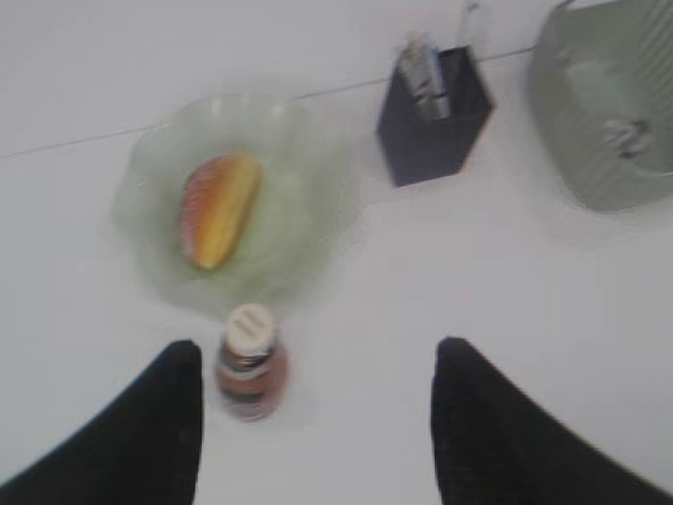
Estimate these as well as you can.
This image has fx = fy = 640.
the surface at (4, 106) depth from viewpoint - 64.3 centimeters
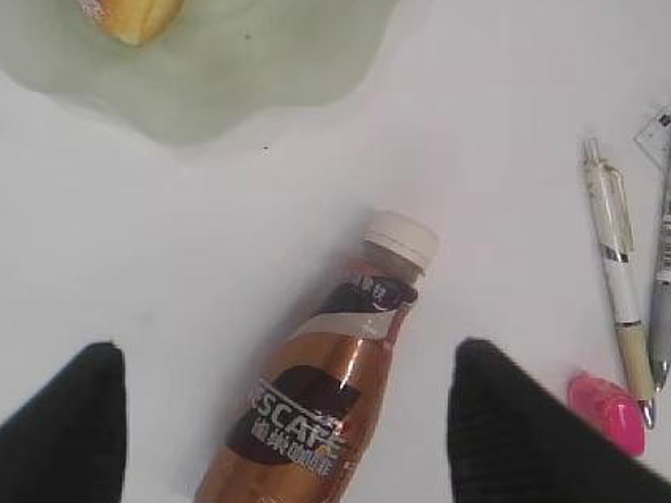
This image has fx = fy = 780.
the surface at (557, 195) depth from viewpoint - 40.9 centimeters
